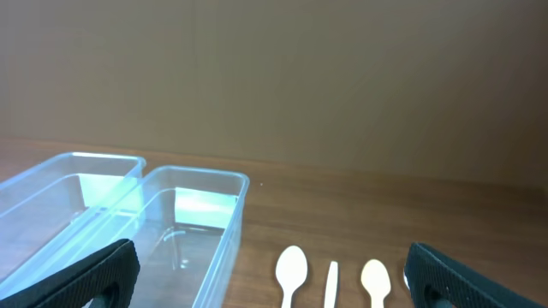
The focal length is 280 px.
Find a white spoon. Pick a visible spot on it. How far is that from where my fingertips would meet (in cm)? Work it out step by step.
Where the fingertips would meet: at (270, 254), depth ≈ 9.5 cm
White spoon: at (292, 266), depth ≈ 34.5 cm
Forward = object depth - fingertip depth = 34.5 - 9.5 = 25.0 cm
Right of the fingertips ≈ 2.6 cm
Down from the fingertips ≈ 10.6 cm
Straight-line distance = √(forward² + right² + down²) = √(25.0² + 2.6² + 10.6²) = 27.3 cm
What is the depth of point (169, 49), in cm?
55.6
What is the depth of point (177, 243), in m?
0.383
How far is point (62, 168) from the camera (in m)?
0.395
